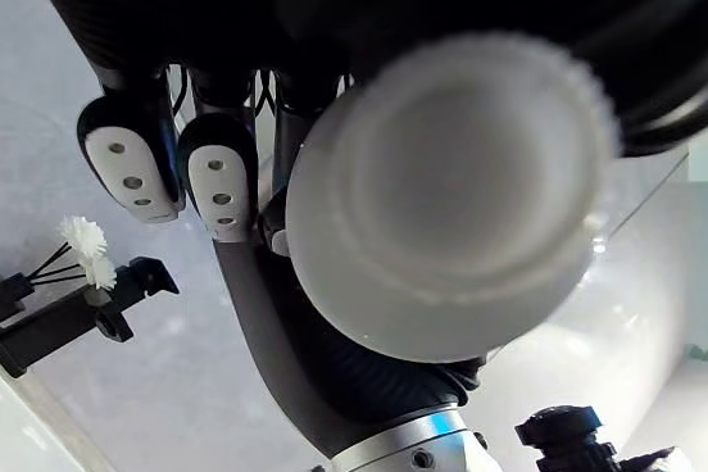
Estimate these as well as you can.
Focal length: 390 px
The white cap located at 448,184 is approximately 2.5 inches in width.
